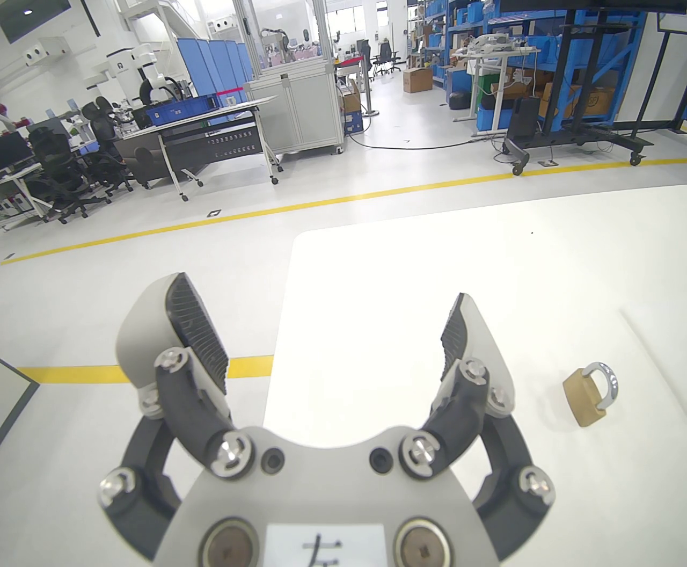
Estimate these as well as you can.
From the lens, the spot at pixel (115, 206) is about 117.3 inches away.
The photo places the spot at pixel (499, 98) at a depth of 94.6 inches.
The estimated distance from the spot at pixel (115, 206) to the spot at pixel (333, 389) is 154.1 inches.
